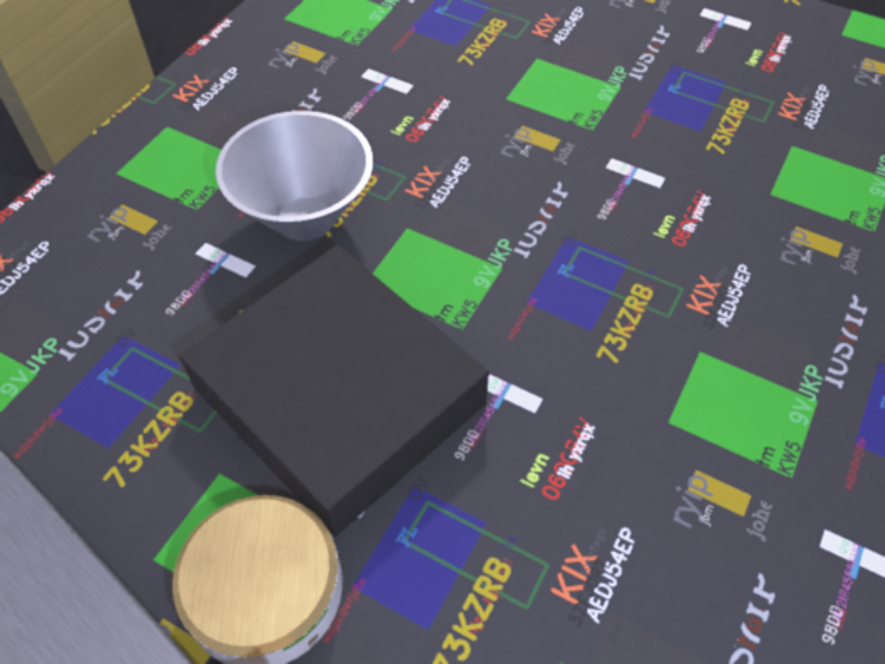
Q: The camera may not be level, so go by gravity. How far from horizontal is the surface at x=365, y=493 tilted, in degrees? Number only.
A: 90
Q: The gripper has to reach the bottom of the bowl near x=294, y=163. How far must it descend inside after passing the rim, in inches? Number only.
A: 2
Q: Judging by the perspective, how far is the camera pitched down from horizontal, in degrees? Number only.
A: 55
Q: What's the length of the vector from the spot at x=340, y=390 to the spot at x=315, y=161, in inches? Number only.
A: 8
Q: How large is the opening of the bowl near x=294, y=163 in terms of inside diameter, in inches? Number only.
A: 4
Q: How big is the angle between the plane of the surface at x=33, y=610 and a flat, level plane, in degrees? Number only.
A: 0
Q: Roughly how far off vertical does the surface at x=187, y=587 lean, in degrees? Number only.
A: 90
